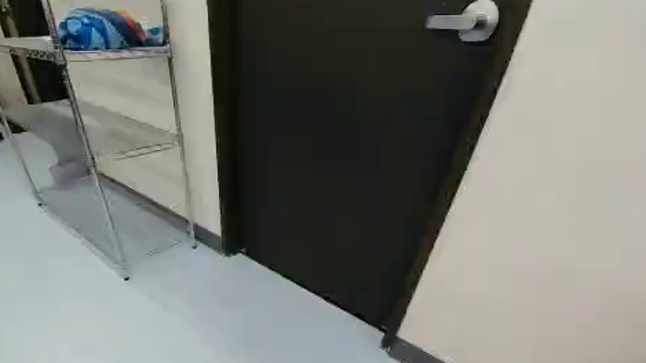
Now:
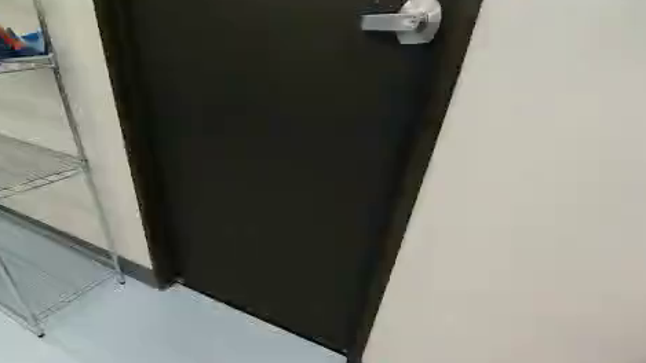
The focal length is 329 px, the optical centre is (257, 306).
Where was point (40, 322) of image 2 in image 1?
[127, 267]
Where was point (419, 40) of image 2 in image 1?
[477, 38]
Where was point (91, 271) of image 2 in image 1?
[170, 234]
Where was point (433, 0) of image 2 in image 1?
[492, 4]
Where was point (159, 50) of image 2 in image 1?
[254, 44]
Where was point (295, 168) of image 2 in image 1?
[357, 150]
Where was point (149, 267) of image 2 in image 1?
[219, 236]
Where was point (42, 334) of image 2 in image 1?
[127, 278]
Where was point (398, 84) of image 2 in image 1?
[457, 77]
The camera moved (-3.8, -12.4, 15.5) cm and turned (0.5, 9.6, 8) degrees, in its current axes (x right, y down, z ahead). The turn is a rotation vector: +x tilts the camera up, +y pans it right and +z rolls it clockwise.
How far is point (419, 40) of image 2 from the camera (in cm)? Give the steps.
Same point in image 1: (477, 38)
Lens distortion: too large to triangulate
Depth ≈ 62.6 cm
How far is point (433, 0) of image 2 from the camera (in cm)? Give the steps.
Same point in image 1: (492, 4)
Lens distortion: too large to triangulate
Depth ≈ 58.5 cm
